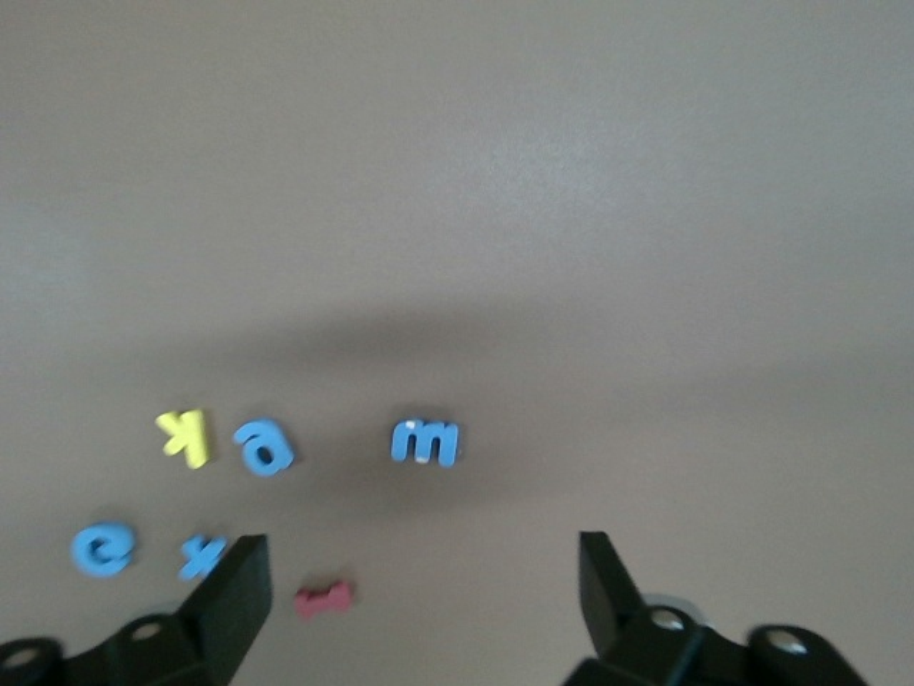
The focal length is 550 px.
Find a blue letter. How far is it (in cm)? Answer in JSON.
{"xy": [433, 432], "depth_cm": 31.7}
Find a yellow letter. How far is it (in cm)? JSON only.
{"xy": [186, 428], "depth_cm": 31.6}
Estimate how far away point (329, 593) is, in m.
0.332
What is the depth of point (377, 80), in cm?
29.0
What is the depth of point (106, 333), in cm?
31.4
